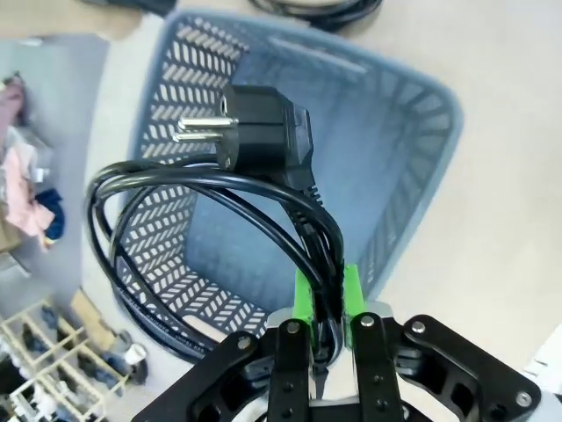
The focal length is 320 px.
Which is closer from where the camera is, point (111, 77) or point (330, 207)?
point (330, 207)

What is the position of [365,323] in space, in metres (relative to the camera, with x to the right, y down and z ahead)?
(0.029, 0.038, 0.105)

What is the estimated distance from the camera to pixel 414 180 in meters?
0.22

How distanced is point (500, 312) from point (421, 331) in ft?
0.98

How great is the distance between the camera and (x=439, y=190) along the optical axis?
0.29 meters

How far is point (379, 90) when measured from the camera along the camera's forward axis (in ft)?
0.86

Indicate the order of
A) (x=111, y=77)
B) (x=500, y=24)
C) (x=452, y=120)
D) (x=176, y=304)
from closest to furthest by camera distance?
(x=452, y=120) → (x=500, y=24) → (x=176, y=304) → (x=111, y=77)

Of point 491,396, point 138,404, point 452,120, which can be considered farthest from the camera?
point 138,404

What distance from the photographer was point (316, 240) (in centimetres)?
13.5

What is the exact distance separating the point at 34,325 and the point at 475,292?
312.5cm

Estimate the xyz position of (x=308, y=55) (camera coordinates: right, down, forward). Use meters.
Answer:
(0.022, -0.131, 0.239)

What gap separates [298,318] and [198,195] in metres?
0.29

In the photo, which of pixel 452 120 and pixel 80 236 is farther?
pixel 80 236

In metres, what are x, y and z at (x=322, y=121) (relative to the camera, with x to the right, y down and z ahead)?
(0.041, -0.094, 0.307)

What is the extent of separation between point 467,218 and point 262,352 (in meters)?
0.28

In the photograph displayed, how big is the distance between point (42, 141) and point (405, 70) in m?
2.51

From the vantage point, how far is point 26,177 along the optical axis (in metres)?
1.66

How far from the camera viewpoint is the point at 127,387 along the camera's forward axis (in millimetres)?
2340

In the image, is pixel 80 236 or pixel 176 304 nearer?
pixel 176 304

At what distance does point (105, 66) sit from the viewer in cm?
146.4

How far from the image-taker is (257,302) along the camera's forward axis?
1.287ft

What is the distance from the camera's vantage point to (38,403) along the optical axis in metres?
2.12

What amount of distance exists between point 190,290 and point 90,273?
2.09m
